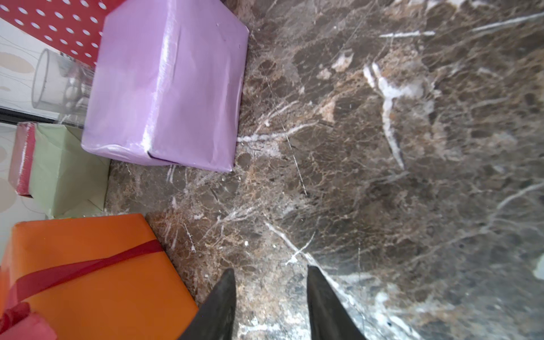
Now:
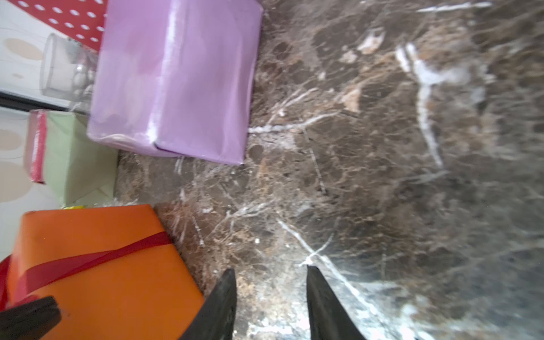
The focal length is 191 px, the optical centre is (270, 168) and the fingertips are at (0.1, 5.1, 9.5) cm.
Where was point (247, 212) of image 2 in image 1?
[236, 216]
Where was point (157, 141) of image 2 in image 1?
[151, 150]
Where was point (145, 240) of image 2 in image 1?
[138, 248]
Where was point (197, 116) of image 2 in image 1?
[188, 127]
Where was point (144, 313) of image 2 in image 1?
[136, 318]
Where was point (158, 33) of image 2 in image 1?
[153, 53]
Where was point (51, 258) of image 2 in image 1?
[43, 267]
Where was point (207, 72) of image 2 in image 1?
[198, 88]
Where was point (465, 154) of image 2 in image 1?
[421, 157]
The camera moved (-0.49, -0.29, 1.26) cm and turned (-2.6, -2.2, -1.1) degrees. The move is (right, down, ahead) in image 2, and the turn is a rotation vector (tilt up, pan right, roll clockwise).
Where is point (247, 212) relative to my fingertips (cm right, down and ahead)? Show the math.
Match in image 1: (236, 216)
Lens distortion: small
Without the rotation = (236, 216) rotated by (2.6, 2.2, 1.1) degrees = (243, 206)
Disparity in y = 206 − 212 = -6 px, too small to triangulate
Depth by eye ≈ 17.0 cm
Right of the camera ≈ -2.0 cm
Down from the camera ≈ 3.6 cm
Offset = (right, down, depth) − fingertips = (-2.0, 3.6, 17.0) − (0.1, 5.1, 9.5) = (-2.1, -1.5, 7.5) cm
Between the fingers? no
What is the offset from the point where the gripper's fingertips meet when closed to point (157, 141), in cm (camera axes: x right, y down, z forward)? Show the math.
Match in image 1: (151, 150)
Lens distortion: small
Without the rotation = (151, 150) rotated by (2.6, 2.2, 1.1) degrees = (161, 140)
Disparity in x = 161 − 157 = 4 px, too small to triangulate
Depth by eye ≈ 11.5 cm
Right of the camera ≈ -6.9 cm
Down from the camera ≈ -1.5 cm
Offset = (right, down, depth) − fingertips = (-6.9, -1.5, 11.5) − (0.1, 5.1, 9.5) = (-7.0, -6.6, 2.0) cm
Between the fingers? no
